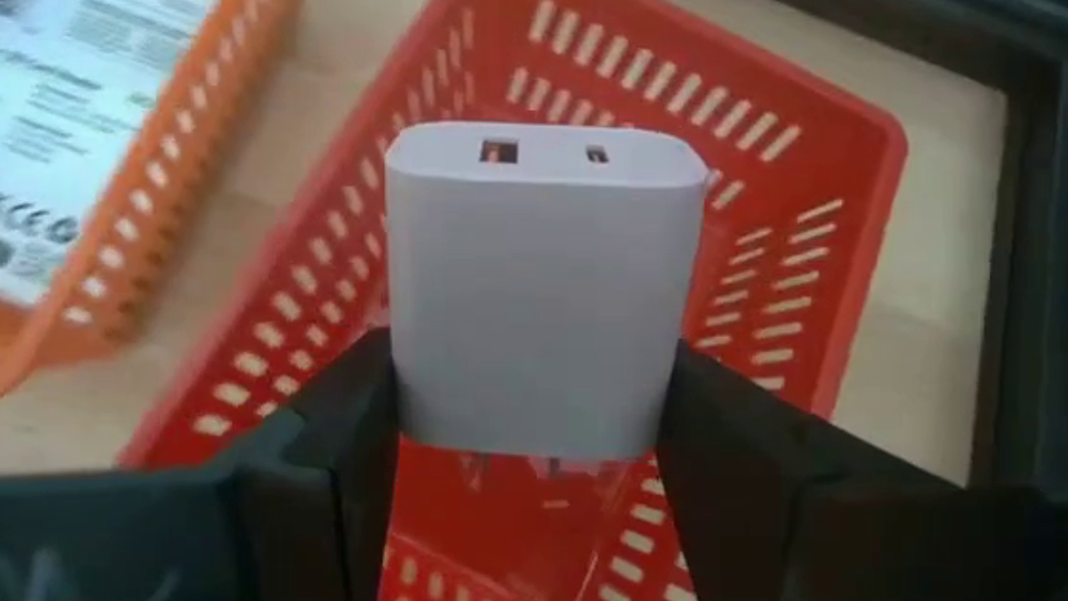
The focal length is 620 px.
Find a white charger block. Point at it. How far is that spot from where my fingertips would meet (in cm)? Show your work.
Where the fingertips would meet: at (536, 370), depth ~ 10.9 cm
White charger block: at (545, 213), depth ~ 7.6 cm
Ahead = object depth - fingertip depth = 7.6 - 10.9 = -3.3 cm
Right of the fingertips ~ -0.2 cm
Down from the fingertips ~ -2.5 cm
Distance = sqrt(ahead**2 + right**2 + down**2) = sqrt((-3.3)**2 + (-0.2)**2 + (-2.5)**2) = 4.1 cm
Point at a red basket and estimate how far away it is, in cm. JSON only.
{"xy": [541, 44], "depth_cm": 16.4}
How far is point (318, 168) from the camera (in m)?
0.13
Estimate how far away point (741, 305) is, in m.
0.17
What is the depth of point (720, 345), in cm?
16.3
